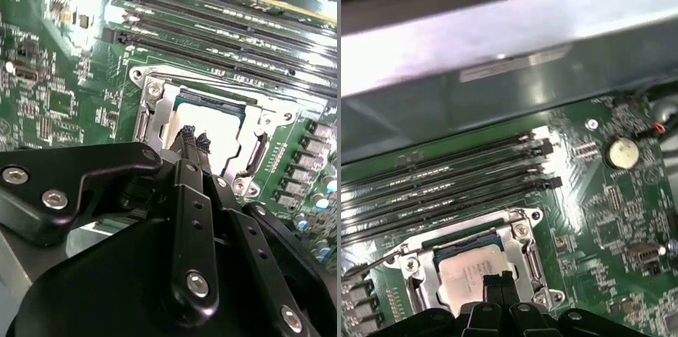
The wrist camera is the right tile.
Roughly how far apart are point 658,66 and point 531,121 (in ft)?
0.242

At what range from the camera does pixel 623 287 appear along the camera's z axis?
20.2 cm

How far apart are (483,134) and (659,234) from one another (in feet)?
0.453

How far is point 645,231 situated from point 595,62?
14.1 centimetres

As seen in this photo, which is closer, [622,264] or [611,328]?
[611,328]

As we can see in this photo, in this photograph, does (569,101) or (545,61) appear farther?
(569,101)

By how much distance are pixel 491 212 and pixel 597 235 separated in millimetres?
73

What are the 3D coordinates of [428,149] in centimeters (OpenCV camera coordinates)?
(-4.9, -1.2, 17.5)

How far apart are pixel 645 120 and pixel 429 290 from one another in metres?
0.167

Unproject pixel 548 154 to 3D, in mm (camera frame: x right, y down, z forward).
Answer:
(22, -8, 176)

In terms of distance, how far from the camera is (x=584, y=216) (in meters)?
0.197

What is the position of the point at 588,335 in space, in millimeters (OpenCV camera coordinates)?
(25, 54, 95)

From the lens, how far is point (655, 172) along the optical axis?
0.679 feet

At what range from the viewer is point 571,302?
0.195m

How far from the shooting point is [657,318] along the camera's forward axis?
207 mm

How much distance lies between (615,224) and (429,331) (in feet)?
0.485

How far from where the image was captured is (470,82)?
3.31 inches

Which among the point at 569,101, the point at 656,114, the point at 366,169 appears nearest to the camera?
the point at 366,169

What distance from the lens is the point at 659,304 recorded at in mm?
208

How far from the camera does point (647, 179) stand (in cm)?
20.6

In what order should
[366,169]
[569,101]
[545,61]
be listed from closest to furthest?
[545,61] < [366,169] < [569,101]

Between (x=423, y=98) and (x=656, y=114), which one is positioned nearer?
(x=423, y=98)

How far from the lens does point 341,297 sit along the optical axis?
165mm
